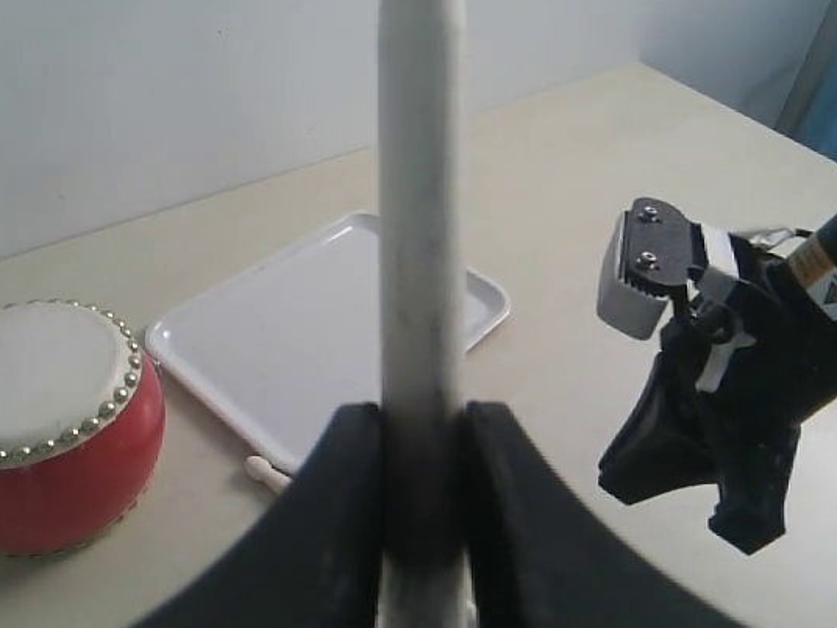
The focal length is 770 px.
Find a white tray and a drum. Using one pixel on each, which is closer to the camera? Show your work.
White tray: at (277, 347), depth ≈ 60.5 cm
Drum: at (39, 399), depth ≈ 42.1 cm
Depths: 42.1 < 60.5
Answer: drum
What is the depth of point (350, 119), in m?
0.819
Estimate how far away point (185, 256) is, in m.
0.685
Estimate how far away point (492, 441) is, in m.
0.100
